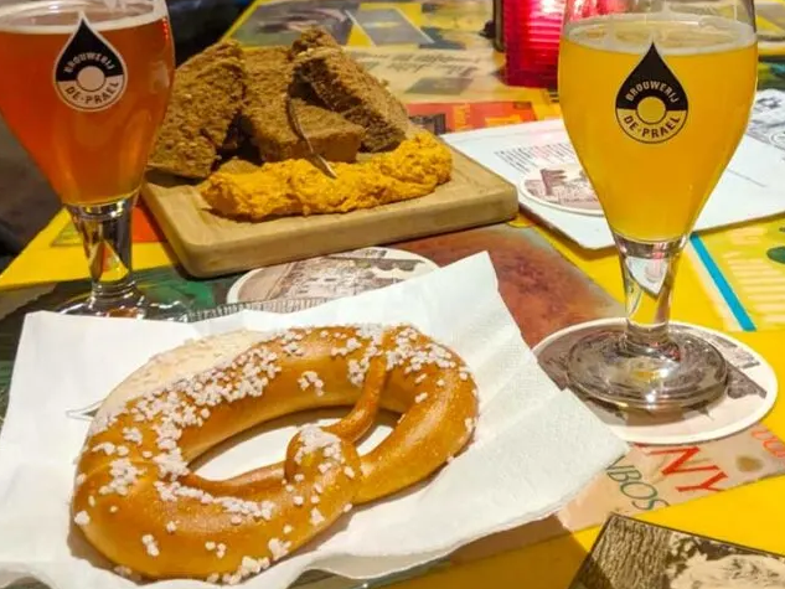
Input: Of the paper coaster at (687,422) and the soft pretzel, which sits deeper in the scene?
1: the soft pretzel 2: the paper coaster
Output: 2: the paper coaster
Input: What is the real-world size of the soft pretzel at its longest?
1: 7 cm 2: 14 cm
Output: 2: 14 cm
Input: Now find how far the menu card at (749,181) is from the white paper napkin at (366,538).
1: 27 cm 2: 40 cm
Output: 2: 40 cm
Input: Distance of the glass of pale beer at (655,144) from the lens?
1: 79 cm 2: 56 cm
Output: 2: 56 cm
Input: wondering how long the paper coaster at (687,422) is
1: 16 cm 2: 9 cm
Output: 2: 9 cm
